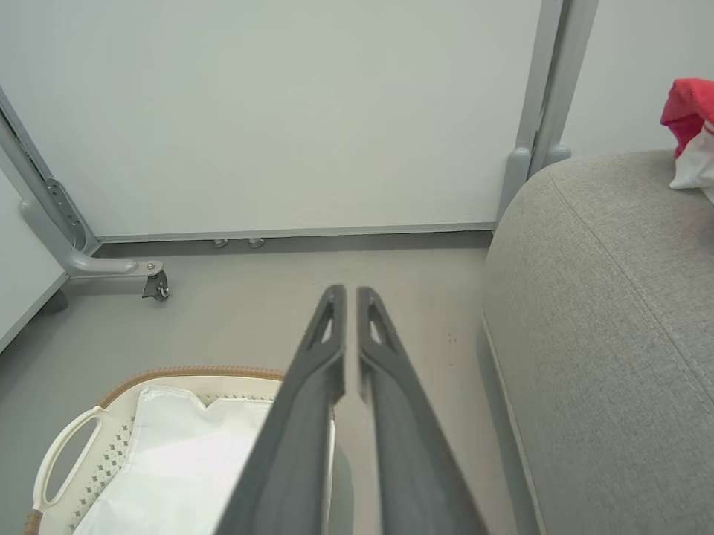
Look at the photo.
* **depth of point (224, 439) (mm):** 468
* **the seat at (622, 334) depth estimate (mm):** 250
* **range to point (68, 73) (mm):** 641
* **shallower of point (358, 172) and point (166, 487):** point (166, 487)
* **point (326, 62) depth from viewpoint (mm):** 614
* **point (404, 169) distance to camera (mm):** 716
